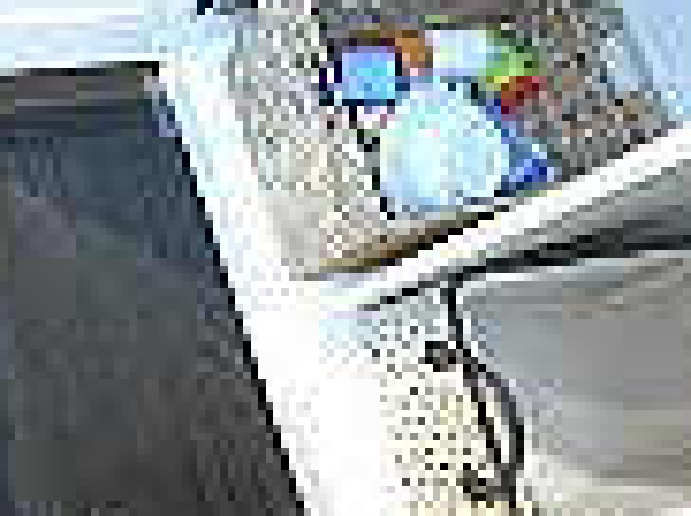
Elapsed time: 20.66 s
Q1. distance from the spot at (626, 390) to the spot at (178, 72) in cm? Round it. Number only.
A1. 71

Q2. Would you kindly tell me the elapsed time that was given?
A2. 20.66 s

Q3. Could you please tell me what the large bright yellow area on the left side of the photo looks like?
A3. It's dark grey, not yellow.

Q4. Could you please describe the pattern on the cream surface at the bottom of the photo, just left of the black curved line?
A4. It has a regular pattern of small dark dots.

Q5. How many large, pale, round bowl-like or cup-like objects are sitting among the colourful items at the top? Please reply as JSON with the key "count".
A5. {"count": 1}

